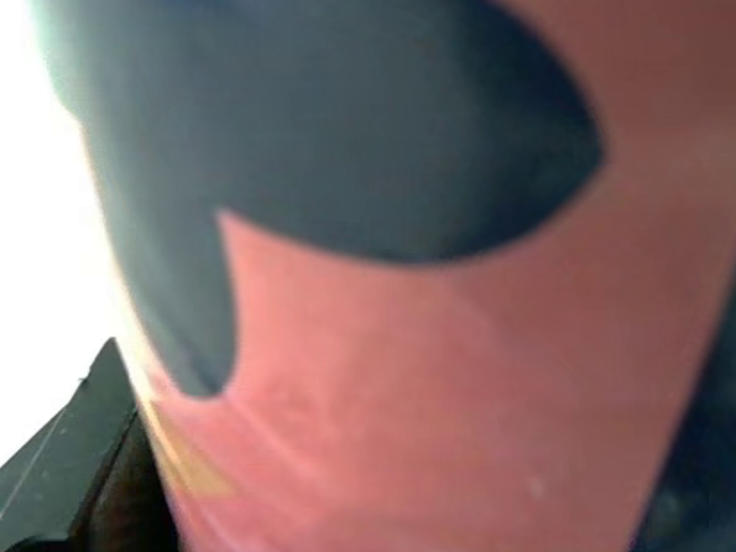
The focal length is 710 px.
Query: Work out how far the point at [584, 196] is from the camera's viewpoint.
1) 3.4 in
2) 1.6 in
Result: 2
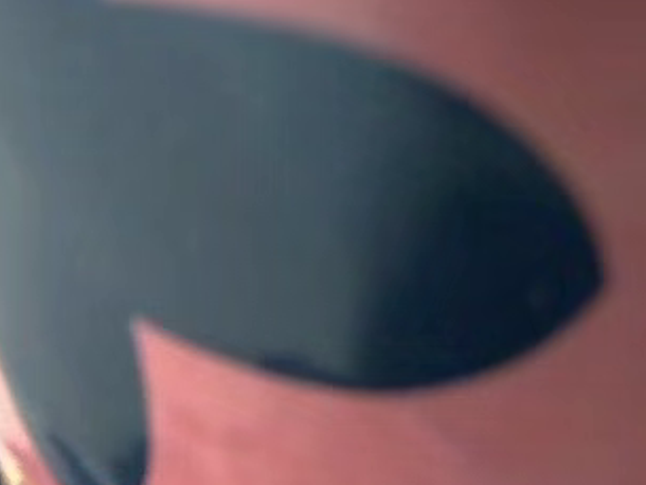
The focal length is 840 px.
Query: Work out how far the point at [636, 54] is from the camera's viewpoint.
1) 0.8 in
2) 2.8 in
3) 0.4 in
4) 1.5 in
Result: 4
